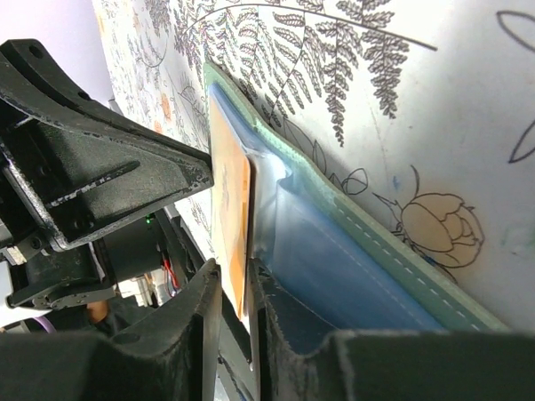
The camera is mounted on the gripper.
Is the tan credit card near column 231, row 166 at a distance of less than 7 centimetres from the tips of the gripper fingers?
Yes
